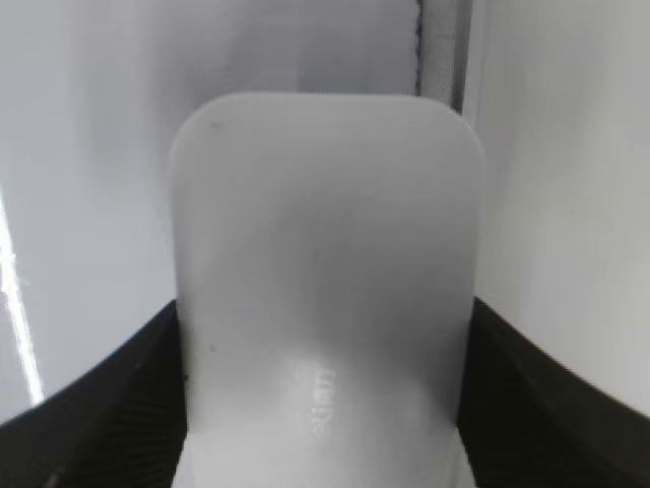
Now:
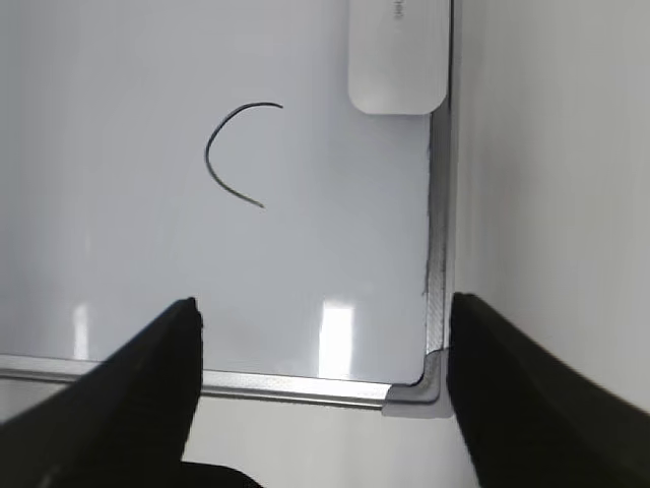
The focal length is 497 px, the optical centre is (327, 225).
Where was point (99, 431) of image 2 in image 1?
on the gripper
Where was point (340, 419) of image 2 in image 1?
out of view
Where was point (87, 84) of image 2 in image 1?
out of view
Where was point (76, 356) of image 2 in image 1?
out of view
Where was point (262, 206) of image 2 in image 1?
out of view
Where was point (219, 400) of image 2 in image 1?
out of view
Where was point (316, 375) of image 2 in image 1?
out of view
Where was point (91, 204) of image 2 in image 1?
out of view
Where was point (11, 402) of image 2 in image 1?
out of view
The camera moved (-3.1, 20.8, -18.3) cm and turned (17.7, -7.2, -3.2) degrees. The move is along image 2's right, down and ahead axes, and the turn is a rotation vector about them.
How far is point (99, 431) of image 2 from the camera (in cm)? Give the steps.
Same point in image 1: it moves with the camera, so can't triangulate
Depth ≈ 7.0 cm
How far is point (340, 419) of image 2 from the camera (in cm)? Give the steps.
Same point in image 1: out of view, so can't triangulate
Depth ≈ 35.3 cm
